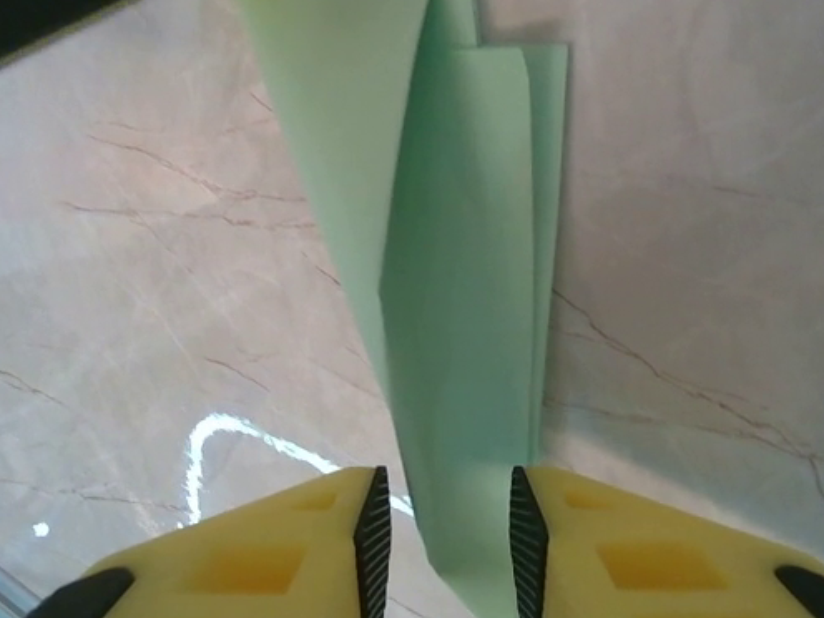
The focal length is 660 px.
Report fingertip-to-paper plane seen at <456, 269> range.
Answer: 1.4 inches
